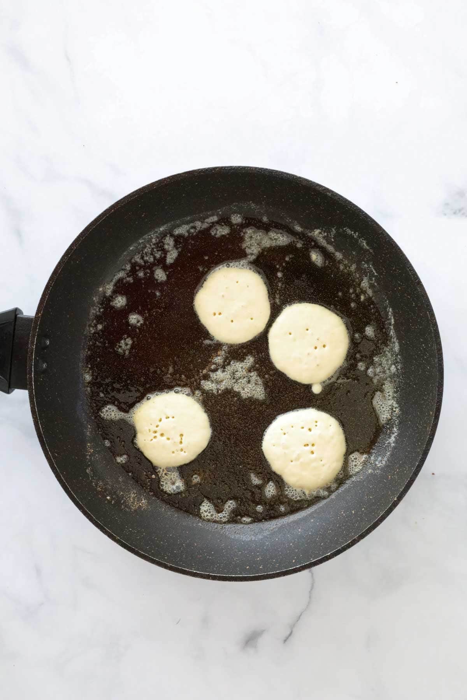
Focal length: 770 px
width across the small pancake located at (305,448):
0.06 meters
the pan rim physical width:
0.27 meters
